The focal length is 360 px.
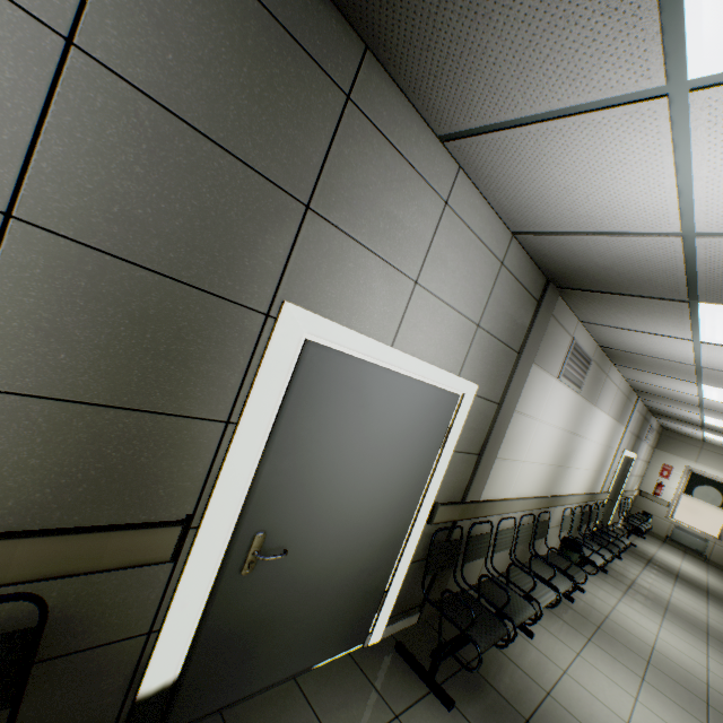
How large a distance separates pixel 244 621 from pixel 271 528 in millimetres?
539

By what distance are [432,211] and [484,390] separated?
1577 millimetres

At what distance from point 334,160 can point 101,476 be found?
1532mm

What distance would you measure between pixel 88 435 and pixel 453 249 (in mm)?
2045

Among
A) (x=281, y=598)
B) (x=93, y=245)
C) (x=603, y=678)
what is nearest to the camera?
(x=93, y=245)

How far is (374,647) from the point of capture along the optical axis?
9.20 feet

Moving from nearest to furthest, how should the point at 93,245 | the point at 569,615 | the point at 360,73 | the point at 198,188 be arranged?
1. the point at 93,245
2. the point at 198,188
3. the point at 360,73
4. the point at 569,615

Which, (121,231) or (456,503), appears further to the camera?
(456,503)

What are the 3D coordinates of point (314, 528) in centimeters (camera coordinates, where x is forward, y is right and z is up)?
(206, -27, -95)

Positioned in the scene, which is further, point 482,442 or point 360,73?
point 482,442

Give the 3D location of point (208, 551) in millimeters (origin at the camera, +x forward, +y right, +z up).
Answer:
(1628, -689, -857)

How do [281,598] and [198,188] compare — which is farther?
[281,598]

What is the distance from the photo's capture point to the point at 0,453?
3.57 feet

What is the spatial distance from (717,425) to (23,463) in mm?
10260

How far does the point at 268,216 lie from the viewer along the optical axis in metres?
1.43

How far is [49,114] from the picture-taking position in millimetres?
969

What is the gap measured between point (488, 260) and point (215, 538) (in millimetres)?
2344

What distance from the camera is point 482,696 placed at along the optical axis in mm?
2734

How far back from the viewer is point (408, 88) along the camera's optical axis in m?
1.63

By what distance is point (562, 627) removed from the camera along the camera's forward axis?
4.11 m

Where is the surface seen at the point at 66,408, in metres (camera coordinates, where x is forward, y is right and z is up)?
(1.16, -0.95, -0.15)

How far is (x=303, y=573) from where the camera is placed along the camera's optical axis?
6.89ft

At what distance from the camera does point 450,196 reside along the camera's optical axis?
2.10 meters
